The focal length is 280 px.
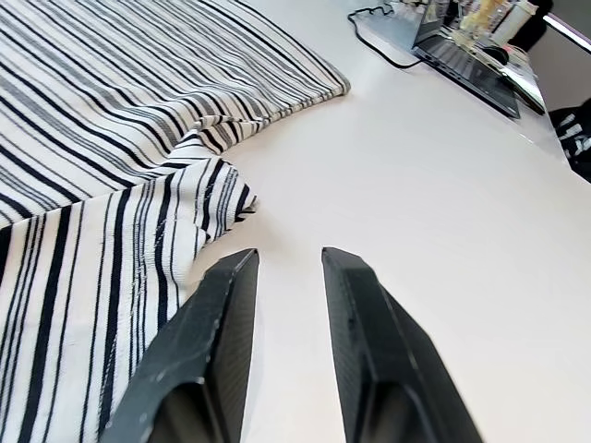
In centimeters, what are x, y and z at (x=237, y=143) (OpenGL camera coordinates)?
(-4.2, 7.1, -21.0)

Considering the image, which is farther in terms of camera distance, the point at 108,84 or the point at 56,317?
the point at 108,84

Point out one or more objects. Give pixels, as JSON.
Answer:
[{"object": "laptop", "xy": [462, 55]}]

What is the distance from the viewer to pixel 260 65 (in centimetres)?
29.3

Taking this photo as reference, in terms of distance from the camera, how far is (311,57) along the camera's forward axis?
1.126 ft

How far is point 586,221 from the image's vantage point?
37.3cm

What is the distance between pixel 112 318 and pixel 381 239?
0.170m

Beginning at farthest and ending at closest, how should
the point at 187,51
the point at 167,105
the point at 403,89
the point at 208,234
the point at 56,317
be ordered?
the point at 403,89, the point at 187,51, the point at 167,105, the point at 208,234, the point at 56,317

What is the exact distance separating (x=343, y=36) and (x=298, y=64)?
17.5 centimetres

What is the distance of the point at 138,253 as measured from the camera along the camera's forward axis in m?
0.134

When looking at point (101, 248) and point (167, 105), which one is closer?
point (101, 248)

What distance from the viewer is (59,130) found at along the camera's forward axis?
162 mm

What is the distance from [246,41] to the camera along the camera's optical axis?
1.025 ft

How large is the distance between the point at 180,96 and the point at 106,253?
0.453ft

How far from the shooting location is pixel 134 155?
0.167 meters

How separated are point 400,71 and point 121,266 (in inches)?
18.94

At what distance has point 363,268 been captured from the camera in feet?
0.247

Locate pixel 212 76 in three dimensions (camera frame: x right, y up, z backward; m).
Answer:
(-0.073, 0.144, -0.250)
